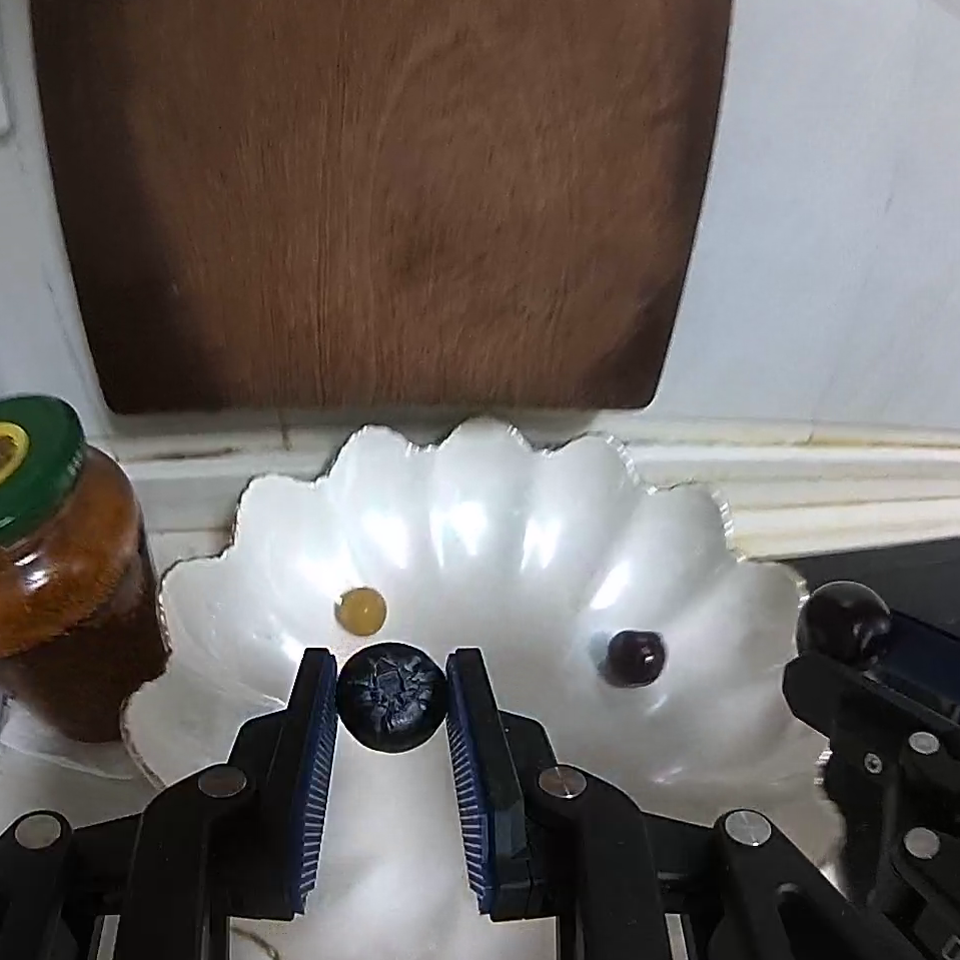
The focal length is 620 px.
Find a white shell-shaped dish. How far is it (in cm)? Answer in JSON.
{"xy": [495, 545], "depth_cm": 32.4}
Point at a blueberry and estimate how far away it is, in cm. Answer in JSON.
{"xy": [388, 689], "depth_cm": 11.2}
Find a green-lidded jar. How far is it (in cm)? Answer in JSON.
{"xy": [16, 522], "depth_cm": 17.2}
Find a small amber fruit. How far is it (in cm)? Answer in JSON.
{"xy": [360, 608], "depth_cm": 29.2}
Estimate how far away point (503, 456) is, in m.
0.32
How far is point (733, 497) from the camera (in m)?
0.36
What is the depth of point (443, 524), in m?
0.32
